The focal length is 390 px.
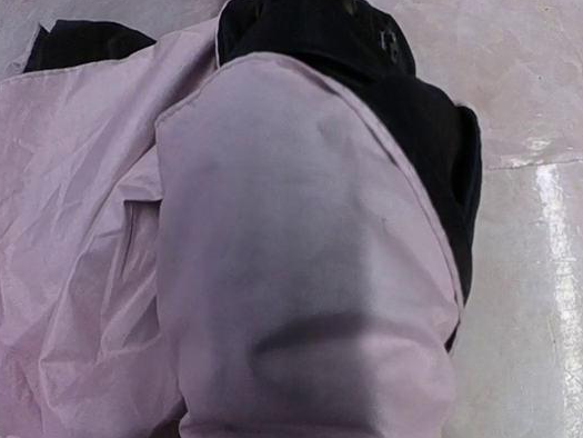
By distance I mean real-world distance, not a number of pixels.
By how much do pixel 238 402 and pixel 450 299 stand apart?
4.5 cm

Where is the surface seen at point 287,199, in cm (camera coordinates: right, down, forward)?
(-0.1, -0.3, 6.8)

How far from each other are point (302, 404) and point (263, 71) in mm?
60

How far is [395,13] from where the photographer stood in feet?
0.448

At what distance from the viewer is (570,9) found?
4.49 inches

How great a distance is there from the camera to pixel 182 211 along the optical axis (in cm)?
7.9

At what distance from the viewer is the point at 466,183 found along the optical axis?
84 millimetres

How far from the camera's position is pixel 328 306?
6.4 centimetres

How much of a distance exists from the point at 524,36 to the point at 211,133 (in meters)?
0.122

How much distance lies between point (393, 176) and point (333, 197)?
11 mm

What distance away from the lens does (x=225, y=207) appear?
0.071m

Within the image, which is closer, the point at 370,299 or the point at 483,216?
the point at 370,299

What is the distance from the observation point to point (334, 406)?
6.1 centimetres

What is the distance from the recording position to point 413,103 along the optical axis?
74 mm

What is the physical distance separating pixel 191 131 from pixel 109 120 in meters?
0.069

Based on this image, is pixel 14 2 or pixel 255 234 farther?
pixel 14 2

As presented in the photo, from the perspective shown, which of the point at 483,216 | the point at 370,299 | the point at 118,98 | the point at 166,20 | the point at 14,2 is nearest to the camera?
the point at 370,299

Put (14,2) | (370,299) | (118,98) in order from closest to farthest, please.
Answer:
1. (370,299)
2. (118,98)
3. (14,2)

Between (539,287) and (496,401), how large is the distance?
0.034 m

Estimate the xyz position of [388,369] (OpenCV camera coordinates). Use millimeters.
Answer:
(16, 25, 62)

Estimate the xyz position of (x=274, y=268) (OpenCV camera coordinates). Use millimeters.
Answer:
(-3, 8, 67)

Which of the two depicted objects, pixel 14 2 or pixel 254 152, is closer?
pixel 254 152

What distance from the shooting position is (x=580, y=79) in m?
0.105
